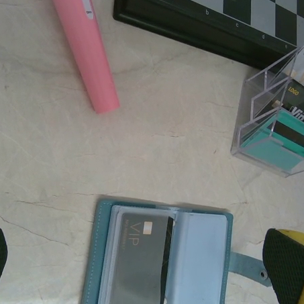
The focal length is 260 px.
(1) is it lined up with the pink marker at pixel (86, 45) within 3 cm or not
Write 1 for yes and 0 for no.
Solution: 0
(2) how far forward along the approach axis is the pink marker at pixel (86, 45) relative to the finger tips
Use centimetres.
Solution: 15.1 cm
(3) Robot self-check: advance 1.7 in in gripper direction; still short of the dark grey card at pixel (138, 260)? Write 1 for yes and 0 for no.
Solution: 1
